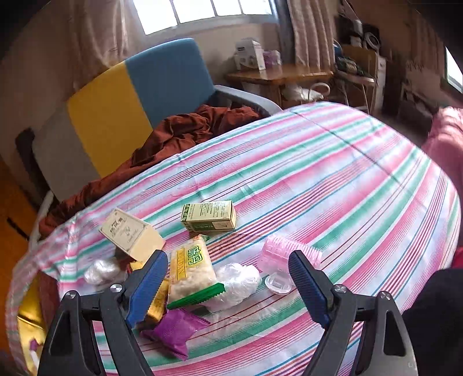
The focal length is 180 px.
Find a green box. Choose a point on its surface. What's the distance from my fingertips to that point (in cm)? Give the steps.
Where the fingertips would meet: at (229, 251), depth ≈ 12.9 cm
Green box: at (208, 215), depth ≈ 23.2 cm
Forward = object depth - fingertip depth = 23.2 - 12.9 = 10.3 cm
Right of the fingertips ≈ -2.6 cm
Down from the fingertips ≈ -1.8 cm
Distance = √(forward² + right² + down²) = √(10.3² + (-2.6)² + (-1.8)²) = 10.8 cm
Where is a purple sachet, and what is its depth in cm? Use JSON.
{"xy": [174, 330], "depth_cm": 14.1}
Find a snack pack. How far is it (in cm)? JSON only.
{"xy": [191, 269], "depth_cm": 16.8}
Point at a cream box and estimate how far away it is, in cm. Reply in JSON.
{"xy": [130, 234], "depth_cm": 21.3}
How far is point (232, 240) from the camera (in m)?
0.235
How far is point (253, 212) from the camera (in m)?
0.256
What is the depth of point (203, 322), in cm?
16.3
